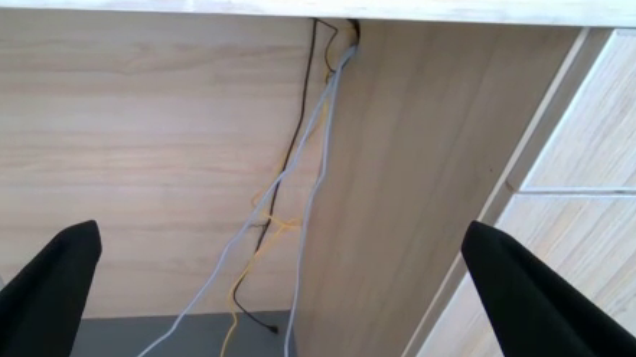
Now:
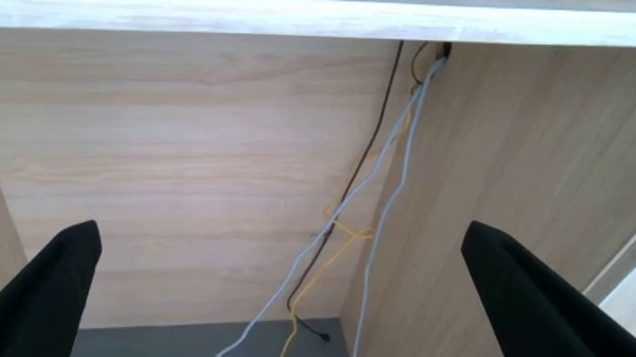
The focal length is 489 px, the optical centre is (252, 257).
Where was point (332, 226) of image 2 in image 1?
[269, 217]
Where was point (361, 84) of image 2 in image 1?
[280, 73]
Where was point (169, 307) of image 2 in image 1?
[116, 298]
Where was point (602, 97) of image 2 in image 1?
[459, 79]
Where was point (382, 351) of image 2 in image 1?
[317, 343]
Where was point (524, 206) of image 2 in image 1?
[409, 192]
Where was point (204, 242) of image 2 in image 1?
[142, 233]
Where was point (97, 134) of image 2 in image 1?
[20, 124]
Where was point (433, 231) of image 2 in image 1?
[349, 220]
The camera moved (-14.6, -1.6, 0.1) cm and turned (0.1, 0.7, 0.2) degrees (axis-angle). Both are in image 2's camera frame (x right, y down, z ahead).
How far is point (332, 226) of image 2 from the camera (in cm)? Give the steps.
Same point in image 1: (269, 217)
Lens distortion: small
Corrected for the turn = (269, 217) rotated by (-0.1, -0.7, -0.2) degrees = (263, 218)
Disparity in x = 263 - 332 = -69 px
Pixels from centre = 263 - 252 = 11 px
Depth = (focal length * move right - pixels from centre * move ahead) / disparity = (489 * (-14.6) - 11 * 0.1) / (-69) = (-7139.4 - 1.1) / (-69) = -7140.5 / (-69) = 103.5 cm
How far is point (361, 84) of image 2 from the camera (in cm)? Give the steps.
Same point in image 1: (280, 73)
Lens distortion: small
Corrected for the turn = (280, 73) rotated by (-0.1, -0.7, -0.2) degrees = (273, 74)
Disparity in x = 273 - 361 = -88 px
Pixels from centre = 273 - 252 = 21 px
Depth = (focal length * move right - pixels from centre * move ahead) / disparity = (489 * (-14.6) - 21 * 0.1) / (-88) = (-7139.4 - 2.1) / (-88) = -7141.5 / (-88) = 81.2 cm
